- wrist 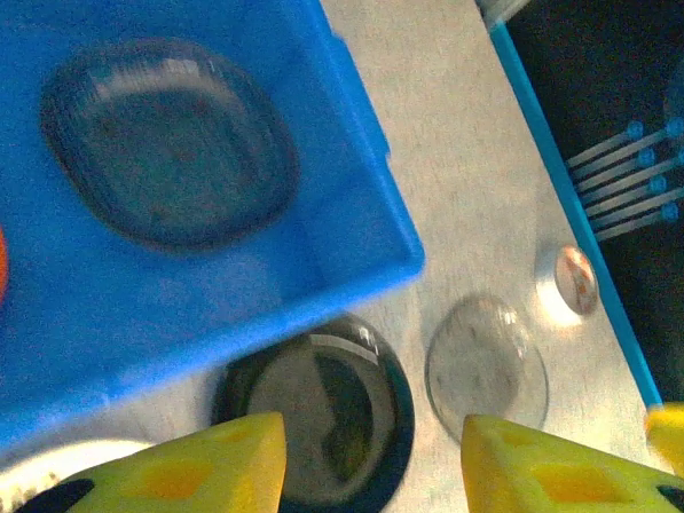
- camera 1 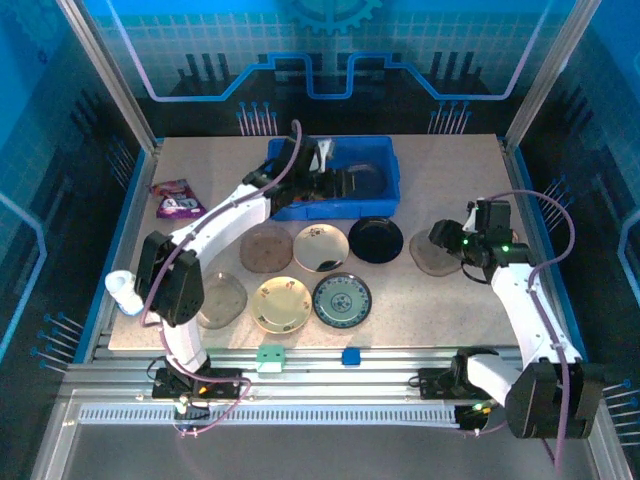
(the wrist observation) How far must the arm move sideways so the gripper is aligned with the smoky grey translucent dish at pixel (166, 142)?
Left: 5.3 inches

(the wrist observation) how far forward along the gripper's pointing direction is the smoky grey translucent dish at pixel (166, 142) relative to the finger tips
8.9 inches

